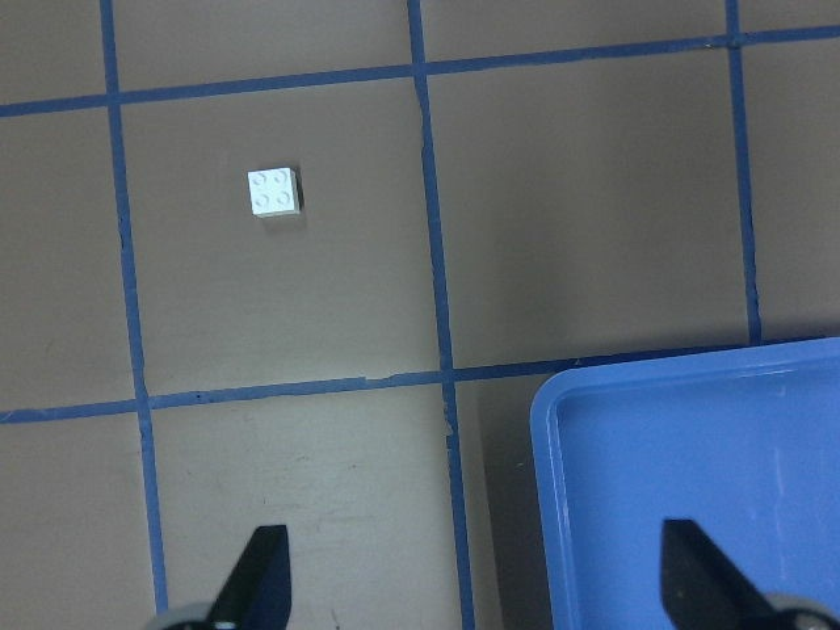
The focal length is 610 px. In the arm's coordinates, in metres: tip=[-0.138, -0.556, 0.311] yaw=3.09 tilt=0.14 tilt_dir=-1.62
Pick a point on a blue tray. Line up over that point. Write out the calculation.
Blue tray: pixel (722, 440)
Where the gripper would land: (444, 403)
Error right in the image ≈ 0.215 m
Error up in the image ≈ -0.034 m
Image right, in the arm's axes = (cos(yaw), sin(yaw)) = (cos(3.09), sin(3.09)) = (-0.999, 0.052)
Image up, in the arm's axes = (-sin(yaw), cos(yaw)) = (-0.052, -0.999)
Move = error right × image right + error up × image up = 0.215 × (-0.999, 0.052) + (-0.034) × (-0.052, -0.999) = (-0.213, 0.045) m
New position = tip + move = (-0.138, -0.556) + (-0.213, 0.045) = (-0.351, -0.511) m
Length of the move = √((-0.213)² + 0.045²) = 0.218 m
Lined up to begin with (within 0.02 m)? 0.218 ≥ 0.02, so no
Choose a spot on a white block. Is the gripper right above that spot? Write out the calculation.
White block: pixel (272, 187)
Where the gripper would land: (444, 403)
Error right in the image ≈ -0.125 m
Error up in the image ≈ 0.167 m
Image right, in the arm's axes = (cos(yaw), sin(yaw)) = (cos(3.09), sin(3.09)) = (-0.999, 0.052)
Image up, in the arm's axes = (-sin(yaw), cos(yaw)) = (-0.052, -0.999)
Move = error right × image right + error up × image up = -0.125 × (-0.999, 0.052) + 0.167 × (-0.052, -0.999) = (0.116, -0.173) m
New position = tip + move = (-0.138, -0.556) + (0.116, -0.173) = (-0.022, -0.729) m
Length of the move = √(0.116² + (-0.173)²) = 0.208 m
Lined up (within 0.02 m)? 0.208 ≥ 0.02, so no
